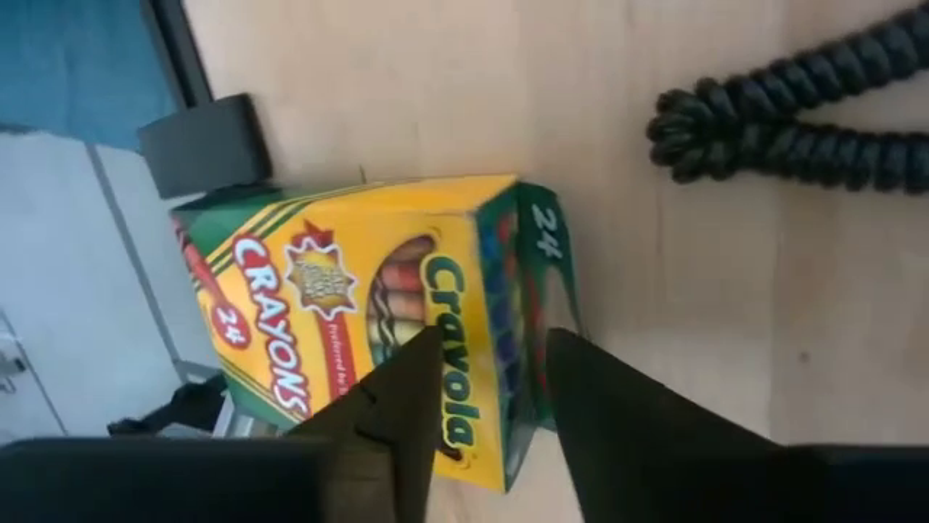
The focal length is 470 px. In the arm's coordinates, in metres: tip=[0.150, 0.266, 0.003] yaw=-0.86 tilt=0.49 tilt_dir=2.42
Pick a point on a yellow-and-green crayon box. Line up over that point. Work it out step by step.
Yellow-and-green crayon box: at (363, 327)
Spot straight below the gripper: (507, 344)
Error right in the image ≈ -0.031 m
Error up in the image ≈ 0.003 m
Image right, in the arm's axes = (cos(yaw), sin(yaw)) = (cos(-0.86), sin(-0.86)) = (0.652, -0.758)
Image up, in the arm's axes = (-sin(yaw), cos(yaw)) = (0.758, 0.652)
Move = error right * image right + error up * image up = -0.031 * (0.652, -0.758) + 0.003 * (0.758, 0.652) = (-0.018, 0.025) m
New position = tip + move = (0.150, 0.266) + (-0.018, 0.025) = (0.132, 0.291) m
Length of the move = sqrt((-0.018)^2 + 0.025^2) = 0.031 m
Lined up to begin with (within 0.02 m)? 0.031 >= 0.02, so no
